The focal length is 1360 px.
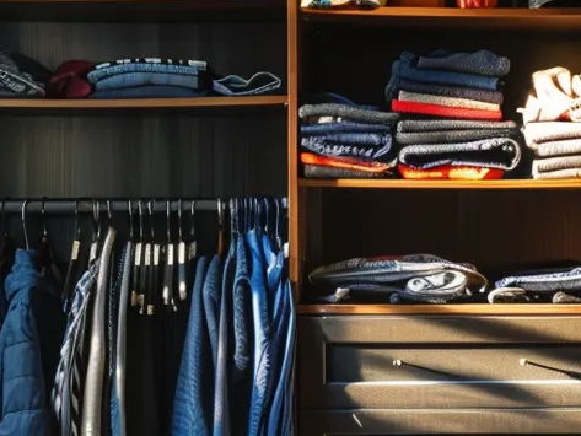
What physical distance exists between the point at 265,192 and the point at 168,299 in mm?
512

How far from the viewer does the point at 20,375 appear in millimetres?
2902

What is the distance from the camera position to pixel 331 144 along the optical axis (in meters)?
3.01

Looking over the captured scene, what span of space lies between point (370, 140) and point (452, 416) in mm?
630

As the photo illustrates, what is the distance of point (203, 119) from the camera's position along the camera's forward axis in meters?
3.36

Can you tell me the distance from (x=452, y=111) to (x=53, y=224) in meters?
1.02

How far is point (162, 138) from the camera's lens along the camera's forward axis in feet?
11.1

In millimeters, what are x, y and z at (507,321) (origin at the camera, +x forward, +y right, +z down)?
(2920, 472, 223)

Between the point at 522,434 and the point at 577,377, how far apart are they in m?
0.17

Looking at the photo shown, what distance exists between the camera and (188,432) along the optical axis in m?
2.91

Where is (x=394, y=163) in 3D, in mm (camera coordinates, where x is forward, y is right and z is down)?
(3013, 233, -119)

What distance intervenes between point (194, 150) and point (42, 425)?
82 cm

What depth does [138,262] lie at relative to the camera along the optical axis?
3.00 m

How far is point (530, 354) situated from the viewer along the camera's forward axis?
9.58ft

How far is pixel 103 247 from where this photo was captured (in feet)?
9.82

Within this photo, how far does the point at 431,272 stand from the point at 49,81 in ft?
3.13

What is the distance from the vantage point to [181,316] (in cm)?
303

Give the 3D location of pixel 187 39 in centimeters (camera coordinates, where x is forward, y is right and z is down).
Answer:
(339, -24, -43)
